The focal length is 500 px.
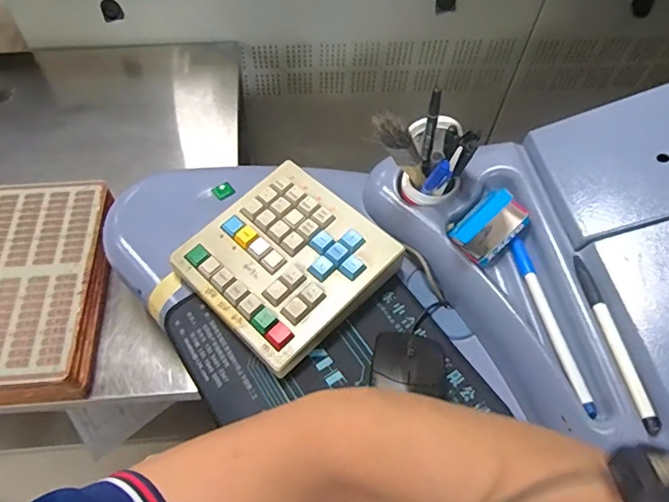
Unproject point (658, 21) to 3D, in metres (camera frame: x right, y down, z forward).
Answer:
(0.541, -0.384, 0.865)

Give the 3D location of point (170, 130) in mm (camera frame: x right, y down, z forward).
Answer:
(-244, -179, 731)

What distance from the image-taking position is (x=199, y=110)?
0.760m

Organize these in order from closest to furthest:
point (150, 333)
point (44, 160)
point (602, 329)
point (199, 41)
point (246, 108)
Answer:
point (602, 329) → point (150, 333) → point (44, 160) → point (199, 41) → point (246, 108)

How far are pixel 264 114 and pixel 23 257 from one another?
0.565m

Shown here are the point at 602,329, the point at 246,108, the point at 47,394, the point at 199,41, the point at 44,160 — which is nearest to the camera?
the point at 602,329

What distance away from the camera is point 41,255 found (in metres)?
0.552

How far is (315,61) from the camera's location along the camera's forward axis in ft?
2.966

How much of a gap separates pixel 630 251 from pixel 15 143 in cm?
78.0

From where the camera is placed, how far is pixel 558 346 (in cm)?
39.4

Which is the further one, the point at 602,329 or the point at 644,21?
the point at 644,21

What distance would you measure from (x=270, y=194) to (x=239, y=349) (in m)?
0.154

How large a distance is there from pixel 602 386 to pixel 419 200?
0.695 ft

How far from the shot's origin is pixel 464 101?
0.998 metres

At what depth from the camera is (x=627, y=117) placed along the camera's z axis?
0.448 meters

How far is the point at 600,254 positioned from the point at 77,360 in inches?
19.49

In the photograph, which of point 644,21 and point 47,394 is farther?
point 644,21

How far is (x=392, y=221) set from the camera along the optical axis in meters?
0.504

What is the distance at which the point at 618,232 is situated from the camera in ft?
1.333

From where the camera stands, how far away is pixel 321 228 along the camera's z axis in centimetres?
46.2

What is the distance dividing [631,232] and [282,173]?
1.007ft

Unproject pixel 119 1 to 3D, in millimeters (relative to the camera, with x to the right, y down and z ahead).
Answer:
(-338, -392, 771)

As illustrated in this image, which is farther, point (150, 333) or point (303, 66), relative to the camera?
point (303, 66)
